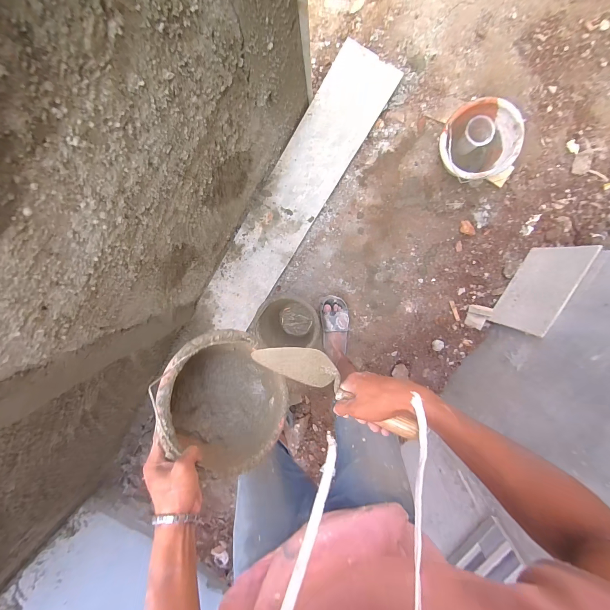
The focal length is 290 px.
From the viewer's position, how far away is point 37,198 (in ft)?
1.207

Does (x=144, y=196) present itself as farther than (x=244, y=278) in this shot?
No

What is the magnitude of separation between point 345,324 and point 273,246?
44.9cm

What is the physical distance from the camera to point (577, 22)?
1178 millimetres

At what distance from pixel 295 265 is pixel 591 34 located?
150.9 cm

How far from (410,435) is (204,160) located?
0.700 metres

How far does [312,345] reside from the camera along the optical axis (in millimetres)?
1260

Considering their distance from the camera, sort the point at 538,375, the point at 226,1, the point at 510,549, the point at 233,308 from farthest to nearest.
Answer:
the point at 233,308
the point at 538,375
the point at 510,549
the point at 226,1

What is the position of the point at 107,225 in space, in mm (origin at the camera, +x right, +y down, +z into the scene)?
(-338, -136, 502)

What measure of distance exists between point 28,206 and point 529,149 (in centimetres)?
158.4

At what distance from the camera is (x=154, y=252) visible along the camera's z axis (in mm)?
700

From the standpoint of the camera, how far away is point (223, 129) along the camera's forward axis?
26.75 inches

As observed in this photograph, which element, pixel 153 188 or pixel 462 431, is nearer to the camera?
pixel 462 431

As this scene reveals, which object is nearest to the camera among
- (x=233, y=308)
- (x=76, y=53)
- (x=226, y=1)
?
(x=76, y=53)

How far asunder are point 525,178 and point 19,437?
6.008 feet

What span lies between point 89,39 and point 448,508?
4.323ft

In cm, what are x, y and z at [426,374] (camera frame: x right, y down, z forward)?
(53.0, 30.1, 127.5)

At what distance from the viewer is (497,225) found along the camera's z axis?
1.218 meters

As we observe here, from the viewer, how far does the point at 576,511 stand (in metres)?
0.284

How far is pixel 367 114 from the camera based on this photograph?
113.2cm

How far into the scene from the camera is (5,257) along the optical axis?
36.9cm

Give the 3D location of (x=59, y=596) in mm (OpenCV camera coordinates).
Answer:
(-995, 1181, 1185)

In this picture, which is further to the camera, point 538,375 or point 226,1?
point 538,375
